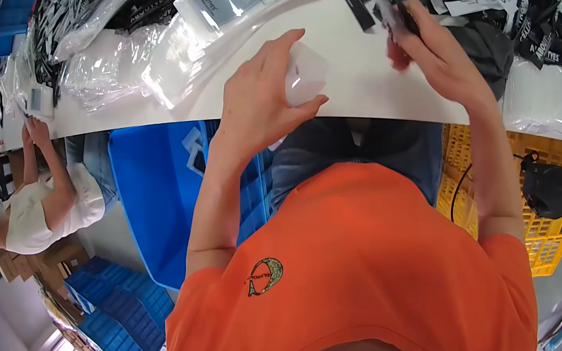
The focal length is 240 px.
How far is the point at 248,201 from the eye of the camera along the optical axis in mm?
801

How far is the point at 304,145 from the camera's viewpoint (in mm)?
540

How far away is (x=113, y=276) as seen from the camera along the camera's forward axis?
1.753m

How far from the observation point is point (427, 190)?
44.6 cm

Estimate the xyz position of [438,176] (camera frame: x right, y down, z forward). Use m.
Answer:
(0.354, 0.004, 0.461)

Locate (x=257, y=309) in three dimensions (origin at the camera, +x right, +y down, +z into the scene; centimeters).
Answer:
(-2.4, 12.3, 19.6)

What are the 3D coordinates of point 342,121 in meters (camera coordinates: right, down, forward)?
(0.145, -0.128, 0.550)

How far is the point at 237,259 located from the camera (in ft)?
0.880

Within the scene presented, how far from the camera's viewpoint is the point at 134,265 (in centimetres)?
186.3

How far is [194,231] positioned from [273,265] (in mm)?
167

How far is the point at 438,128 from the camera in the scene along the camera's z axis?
44.3 cm

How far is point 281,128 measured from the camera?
10.16 inches

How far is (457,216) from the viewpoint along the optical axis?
0.633 metres
